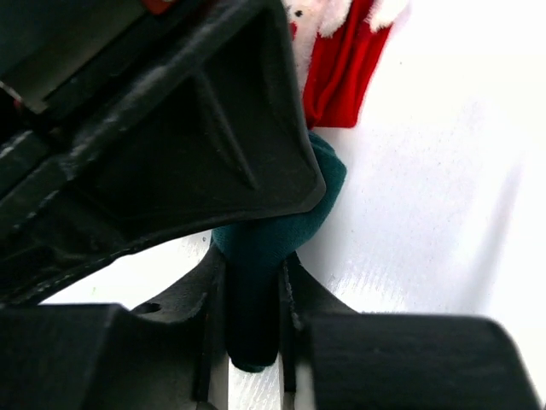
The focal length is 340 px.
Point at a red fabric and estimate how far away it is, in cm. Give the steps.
Position in the image: (344, 59)
Edge pixels: (312, 54), (371, 75)
Size in pixels = √((371 − 312)² + (75 − 54)²) = 63 px
True size ≈ 2.8 cm
Depth = focal length × true size / size in pixels = 340 × 2.8 / 63 = 15.1 cm
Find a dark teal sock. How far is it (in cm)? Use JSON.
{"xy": [254, 247], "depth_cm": 11.8}
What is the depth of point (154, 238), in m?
0.08
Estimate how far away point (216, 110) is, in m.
0.07
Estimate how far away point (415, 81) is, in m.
0.16
